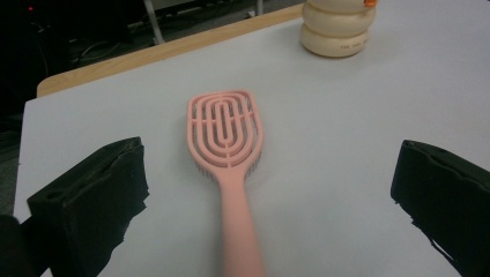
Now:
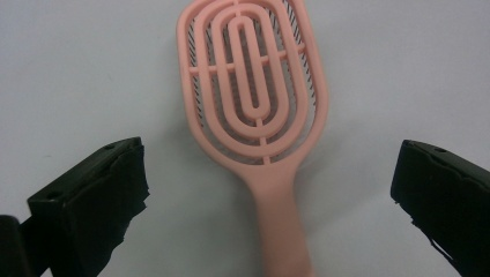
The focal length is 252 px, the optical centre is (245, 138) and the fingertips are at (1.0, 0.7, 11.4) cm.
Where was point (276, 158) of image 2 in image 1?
[235, 164]
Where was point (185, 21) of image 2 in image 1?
[192, 102]
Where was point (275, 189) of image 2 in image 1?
[233, 181]
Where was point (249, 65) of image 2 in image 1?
[223, 121]
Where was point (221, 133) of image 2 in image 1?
[205, 150]
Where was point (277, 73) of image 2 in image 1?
[238, 124]
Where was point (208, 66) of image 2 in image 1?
[202, 120]
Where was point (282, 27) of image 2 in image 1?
[242, 105]
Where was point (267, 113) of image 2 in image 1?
[231, 142]
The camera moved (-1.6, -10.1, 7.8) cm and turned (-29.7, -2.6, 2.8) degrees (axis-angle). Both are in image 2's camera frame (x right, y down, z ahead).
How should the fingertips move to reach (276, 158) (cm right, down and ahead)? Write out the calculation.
Match in image 1: (235, 164)
Lens distortion: small
With the camera's turn undone = (235, 164) rotated by (29.7, 2.6, -2.8) degrees = (244, 27)
Disparity in y = 27 - 158 = -131 px
Pixels from centre = 27 - 138 = -111 px
Depth = (focal length · move down - pixels from centre · move ahead) / disparity = (252 · (-10.1) - (-111) · 7.8) / (-131) = (-2545.2 - (-865.8)) / (-131) = -1679.4 / (-131) = 12.8 cm
Right of the camera = (x - centre x) · depth / focal length = (276 - 245) · 12.8 / 252 = 1.6 cm
Down from the camera = (y - centre y) · depth / focal length = (158 - 138) · 12.8 / 252 = 1.0 cm
Offset = (right, down, depth) - fingertips = (1.6, 1.0, 12.8) - (1.0, 0.7, 11.4) = (0.6, 0.3, 1.4) cm
Would the fingertips close on that exact spot? maybe
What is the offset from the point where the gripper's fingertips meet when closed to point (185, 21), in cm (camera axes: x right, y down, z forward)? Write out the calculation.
Match in image 1: (192, 102)
Lens distortion: small
With the camera's turn undone = (192, 102) rotated by (29.7, 2.6, -2.8) degrees = (187, -53)
Disparity in y = -53 - 21 = -74 px
Pixels from centre = -53 - 138 = -191 px
Depth = (focal length · move down - pixels from centre · move ahead) / disparity = (252 · (-10.1) - (-191) · 7.8) / (-74) = (-2545.2 - (-1489.8)) / (-74) = -1055.4 / (-74) = 14.3 cm
Right of the camera = (x - centre x) · depth / focal length = (185 - 245) · 14.3 / 252 = -3.4 cm
Down from the camera = (y - centre y) · depth / focal length = (21 - 138) · 14.3 / 252 = -6.6 cm
Offset = (right, down, depth) - fingertips = (-3.4, -6.6, 14.3) - (1.0, 0.7, 11.4) = (-4.4, -7.3, 2.9) cm
Would the fingertips close on that exact spot? no
